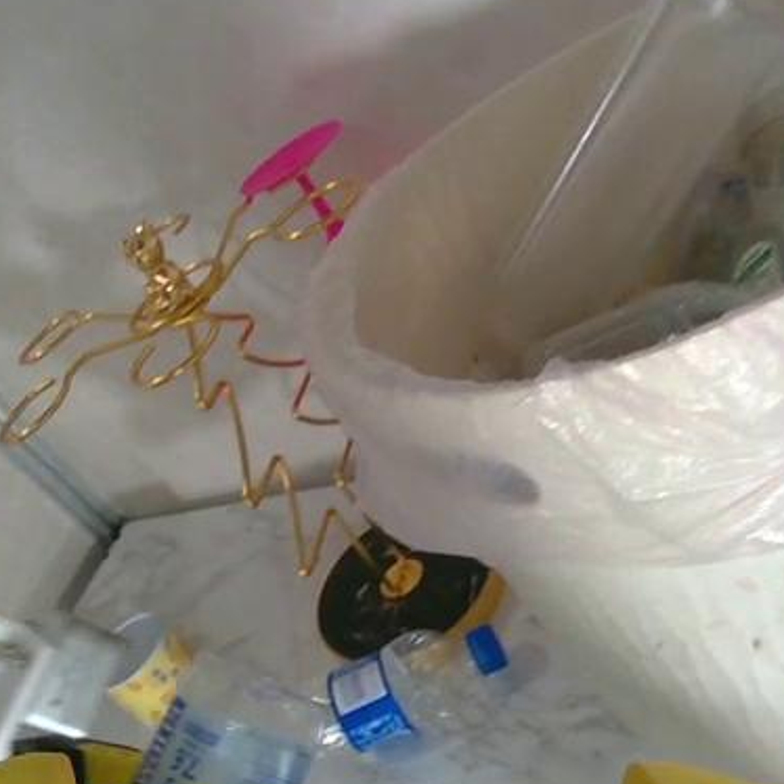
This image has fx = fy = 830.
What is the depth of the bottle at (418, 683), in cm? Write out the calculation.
Real size ≈ 7.0 cm
Edges: (409, 634), (429, 739)
Size in the image = √((429 - 409)² + (739 - 634)²) = 107 px
Distance from the camera = focal length × real size / size in the image = 830 × 7.0 / 107 = 54.3 cm
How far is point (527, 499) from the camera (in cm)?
27.5
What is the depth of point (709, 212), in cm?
38.3
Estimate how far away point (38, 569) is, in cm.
96.8
